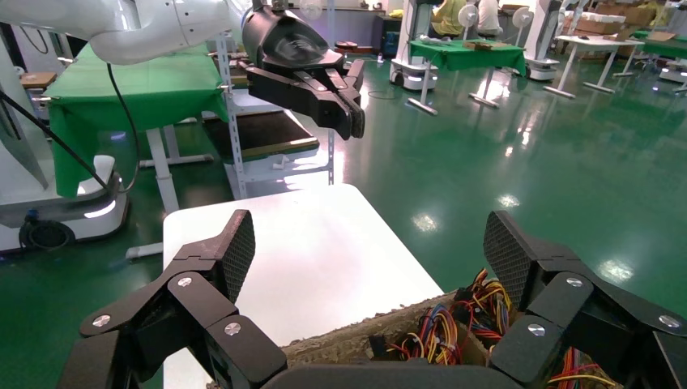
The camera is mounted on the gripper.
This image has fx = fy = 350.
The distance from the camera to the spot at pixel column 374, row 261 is 777 mm.
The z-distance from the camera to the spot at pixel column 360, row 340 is 363 mm.
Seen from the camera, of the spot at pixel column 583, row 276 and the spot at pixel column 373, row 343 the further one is the spot at pixel column 373, row 343.
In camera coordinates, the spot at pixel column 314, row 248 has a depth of 820 mm.
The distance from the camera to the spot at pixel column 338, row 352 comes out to 356 mm.
